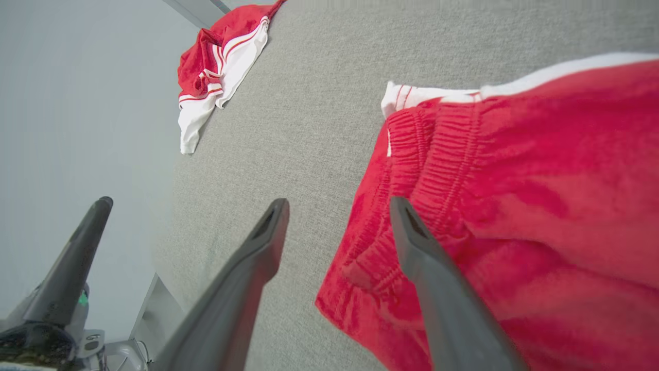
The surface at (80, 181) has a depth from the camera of 75 centimeters.
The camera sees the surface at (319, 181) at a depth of 21 centimeters.
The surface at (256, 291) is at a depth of 7 centimeters.
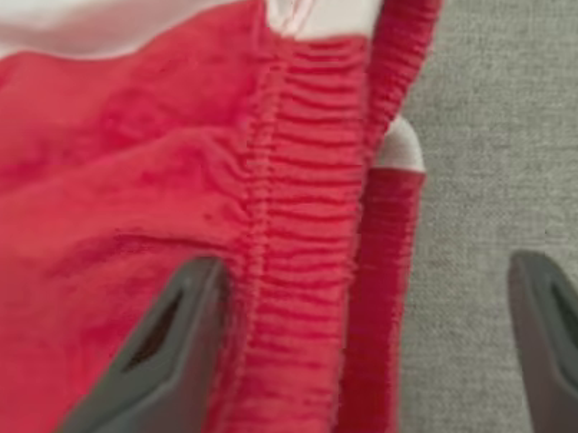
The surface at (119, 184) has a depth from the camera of 12 centimeters.
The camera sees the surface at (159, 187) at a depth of 12 centimeters.
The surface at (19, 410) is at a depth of 12 centimeters.
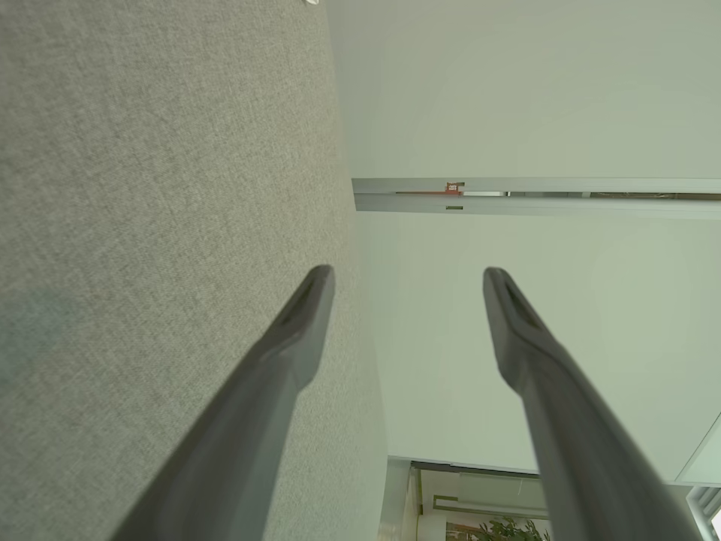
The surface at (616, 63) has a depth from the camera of 53 centimeters.
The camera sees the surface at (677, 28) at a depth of 48 centimeters.
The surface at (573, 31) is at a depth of 52 centimeters.
